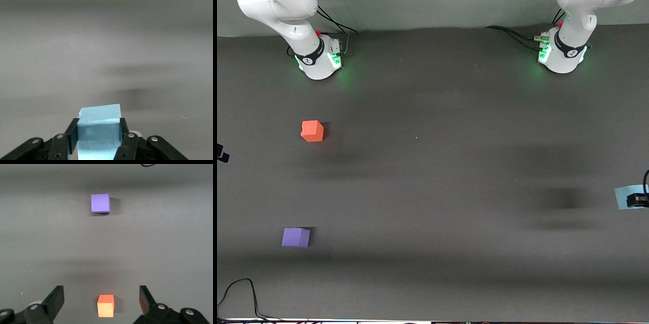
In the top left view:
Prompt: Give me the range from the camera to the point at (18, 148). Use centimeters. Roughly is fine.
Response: About 10 cm

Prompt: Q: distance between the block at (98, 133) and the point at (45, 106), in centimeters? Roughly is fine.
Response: About 32 cm

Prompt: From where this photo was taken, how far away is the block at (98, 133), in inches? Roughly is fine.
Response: About 6 in

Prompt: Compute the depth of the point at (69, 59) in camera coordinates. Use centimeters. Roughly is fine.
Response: About 37 cm

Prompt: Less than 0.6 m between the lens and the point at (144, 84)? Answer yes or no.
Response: Yes

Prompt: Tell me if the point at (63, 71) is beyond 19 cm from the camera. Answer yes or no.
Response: Yes

